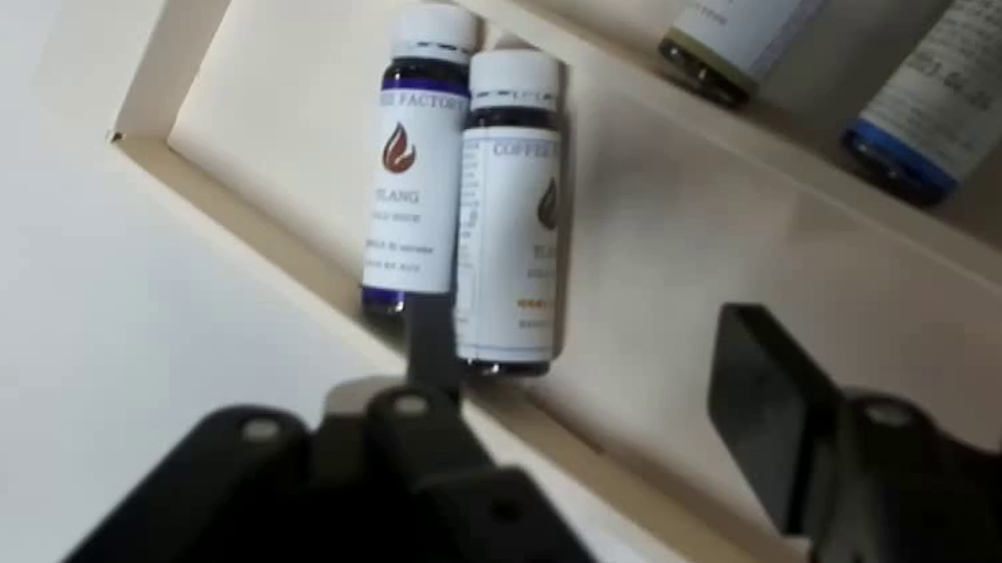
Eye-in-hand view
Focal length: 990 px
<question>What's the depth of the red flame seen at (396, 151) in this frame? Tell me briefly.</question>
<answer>0.258 m from the camera.</answer>
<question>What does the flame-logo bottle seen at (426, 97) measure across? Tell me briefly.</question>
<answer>Looks like 0.023 m.</answer>
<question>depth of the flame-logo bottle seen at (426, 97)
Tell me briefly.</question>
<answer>Somewhere near 0.252 m.</answer>
